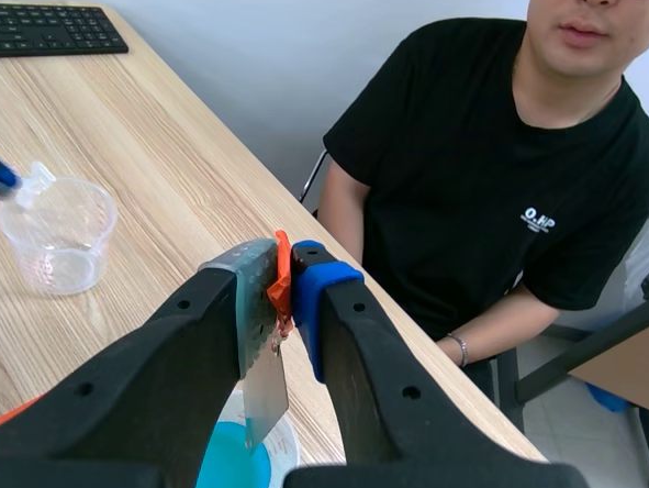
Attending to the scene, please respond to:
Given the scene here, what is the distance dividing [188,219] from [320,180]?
1.443ft

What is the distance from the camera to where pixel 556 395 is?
5.279 ft

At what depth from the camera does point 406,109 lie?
654 millimetres

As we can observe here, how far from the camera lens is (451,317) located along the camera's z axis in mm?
750

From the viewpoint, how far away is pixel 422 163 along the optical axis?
0.661 m

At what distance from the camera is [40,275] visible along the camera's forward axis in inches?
15.21

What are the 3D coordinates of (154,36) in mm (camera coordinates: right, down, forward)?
(-331, -403, 831)

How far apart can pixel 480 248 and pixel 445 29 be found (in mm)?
332

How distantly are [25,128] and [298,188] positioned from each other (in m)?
0.669

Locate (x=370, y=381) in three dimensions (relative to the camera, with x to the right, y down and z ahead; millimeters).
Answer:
(7, 22, 69)

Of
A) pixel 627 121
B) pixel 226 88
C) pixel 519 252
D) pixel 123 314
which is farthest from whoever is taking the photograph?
pixel 226 88

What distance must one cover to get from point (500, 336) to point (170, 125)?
62.7 centimetres

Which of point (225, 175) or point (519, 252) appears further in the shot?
point (519, 252)

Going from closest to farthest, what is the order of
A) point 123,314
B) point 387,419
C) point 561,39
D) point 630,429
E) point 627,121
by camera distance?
point 387,419 < point 123,314 < point 561,39 < point 627,121 < point 630,429

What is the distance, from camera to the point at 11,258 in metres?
0.430

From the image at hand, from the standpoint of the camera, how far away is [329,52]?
0.873m

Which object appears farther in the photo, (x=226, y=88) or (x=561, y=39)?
(x=226, y=88)

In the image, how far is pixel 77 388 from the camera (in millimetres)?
63

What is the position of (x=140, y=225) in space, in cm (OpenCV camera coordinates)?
(-21.9, -2.2, 51.1)

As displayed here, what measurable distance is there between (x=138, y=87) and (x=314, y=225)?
1.179 ft

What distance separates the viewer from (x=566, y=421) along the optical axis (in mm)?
1549

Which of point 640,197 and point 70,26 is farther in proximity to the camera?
point 70,26

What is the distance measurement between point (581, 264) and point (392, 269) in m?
0.299
